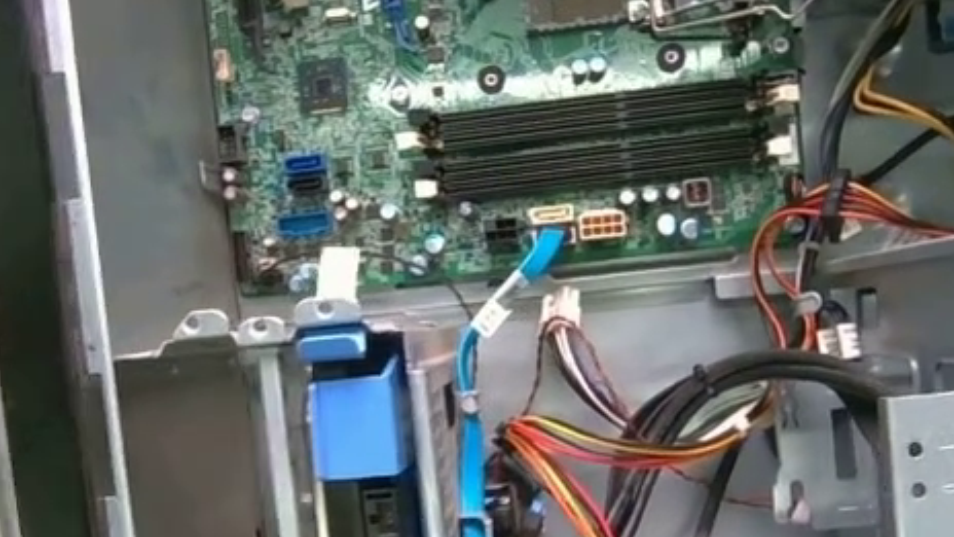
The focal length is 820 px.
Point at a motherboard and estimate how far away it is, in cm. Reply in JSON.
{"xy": [473, 54], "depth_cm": 34.4}
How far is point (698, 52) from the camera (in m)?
0.34
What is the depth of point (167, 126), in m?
0.31
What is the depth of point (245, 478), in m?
0.35
